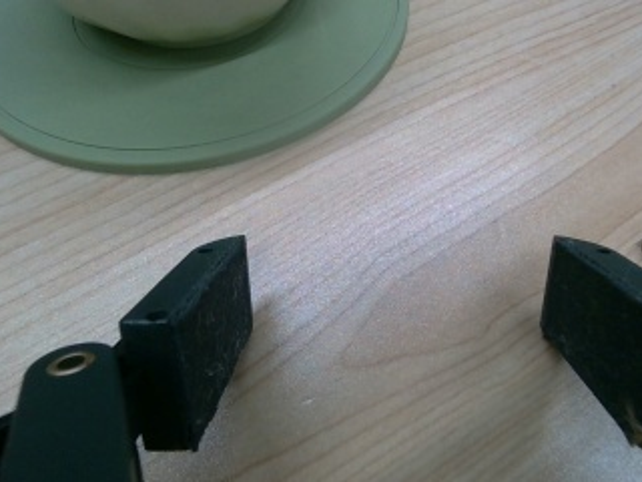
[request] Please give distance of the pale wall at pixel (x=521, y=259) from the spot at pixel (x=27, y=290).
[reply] Pale wall not visible.
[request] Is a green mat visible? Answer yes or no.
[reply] Yes.
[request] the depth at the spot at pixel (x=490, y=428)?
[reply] About 3.6 in.
